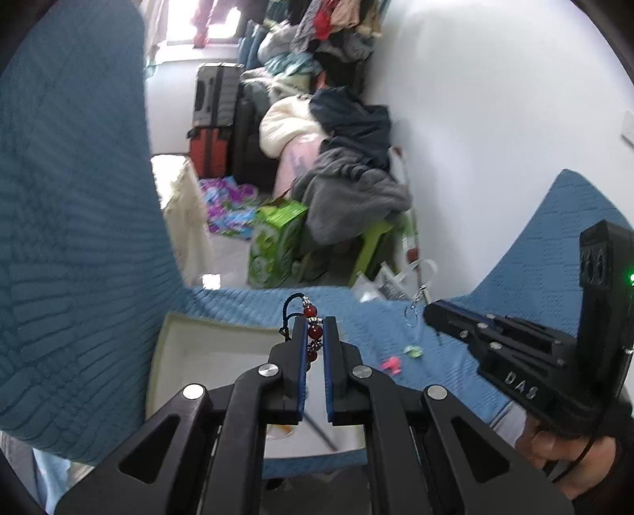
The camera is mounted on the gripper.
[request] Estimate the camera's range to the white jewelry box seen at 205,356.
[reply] 0.343 m.
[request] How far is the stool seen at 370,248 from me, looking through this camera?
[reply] 0.799 m.
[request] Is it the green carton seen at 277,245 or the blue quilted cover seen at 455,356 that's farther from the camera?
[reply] The green carton.
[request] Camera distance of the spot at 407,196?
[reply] 0.708 m.
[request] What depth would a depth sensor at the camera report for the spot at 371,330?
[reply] 0.453 m.
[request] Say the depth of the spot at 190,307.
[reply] 0.402 m.
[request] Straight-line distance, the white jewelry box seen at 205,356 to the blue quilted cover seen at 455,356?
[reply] 0.509 m.
